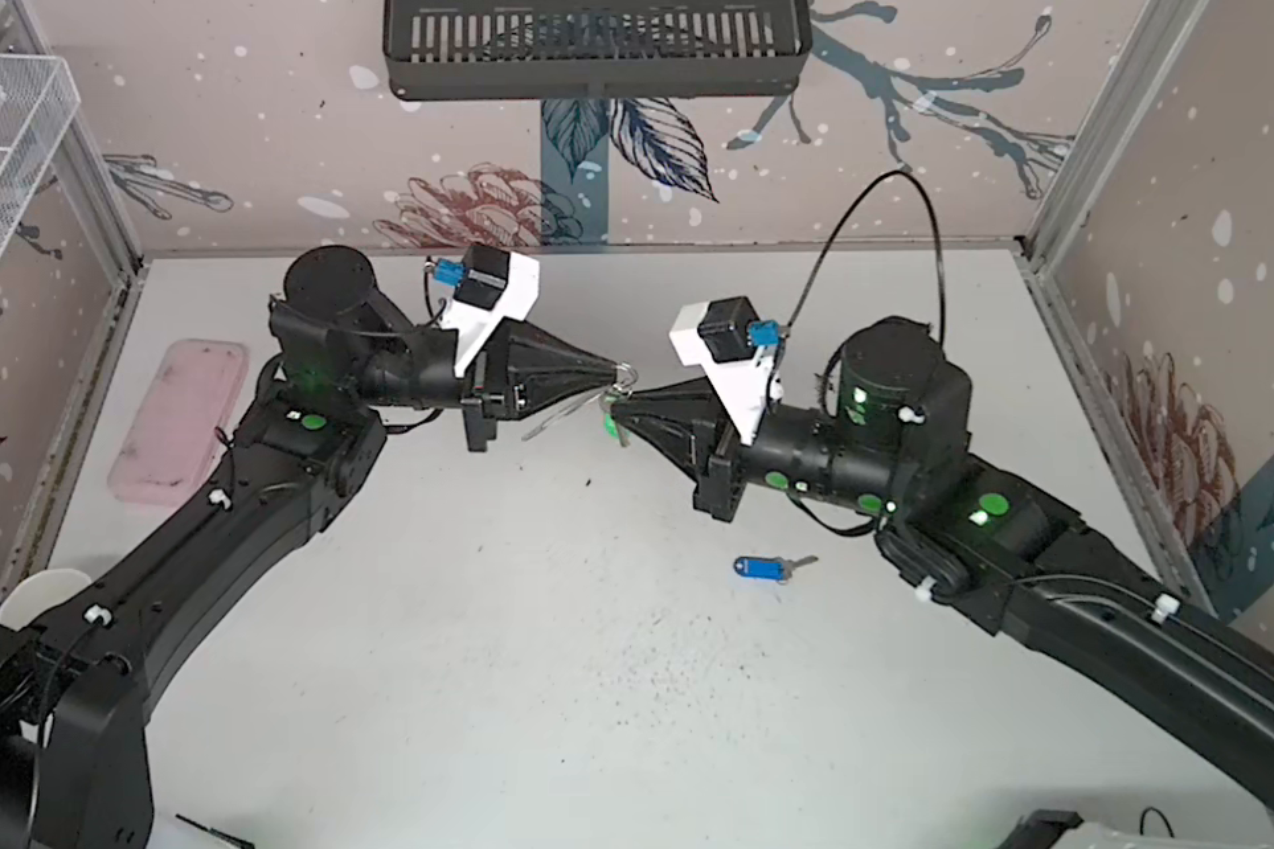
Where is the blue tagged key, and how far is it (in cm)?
(774, 570), 95.0 cm
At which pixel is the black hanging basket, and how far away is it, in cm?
(603, 27), 108.8 cm
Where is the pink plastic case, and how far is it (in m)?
(175, 430), 1.070 m
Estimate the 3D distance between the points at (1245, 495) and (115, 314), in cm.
128.9
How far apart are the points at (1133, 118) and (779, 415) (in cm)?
76.4
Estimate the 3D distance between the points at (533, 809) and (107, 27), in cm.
89.8
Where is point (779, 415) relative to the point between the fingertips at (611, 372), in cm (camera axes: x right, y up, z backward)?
10.6, -2.7, 4.4
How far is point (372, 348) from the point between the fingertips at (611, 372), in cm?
16.6
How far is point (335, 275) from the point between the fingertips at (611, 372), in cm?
20.1
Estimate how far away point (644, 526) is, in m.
0.99
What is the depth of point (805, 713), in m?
0.88
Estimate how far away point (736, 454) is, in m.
0.61
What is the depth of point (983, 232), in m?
1.28
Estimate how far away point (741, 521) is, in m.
0.65
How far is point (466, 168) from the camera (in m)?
1.21
